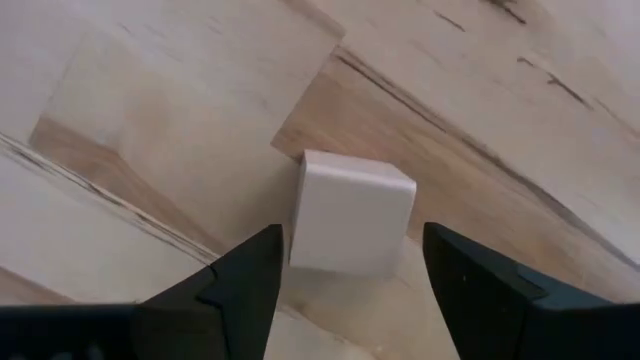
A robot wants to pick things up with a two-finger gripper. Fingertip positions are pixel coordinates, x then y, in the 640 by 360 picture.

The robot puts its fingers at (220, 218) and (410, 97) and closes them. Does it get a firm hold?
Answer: No

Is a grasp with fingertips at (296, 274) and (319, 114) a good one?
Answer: Yes

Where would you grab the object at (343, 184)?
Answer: [[261, 192], [420, 214]]

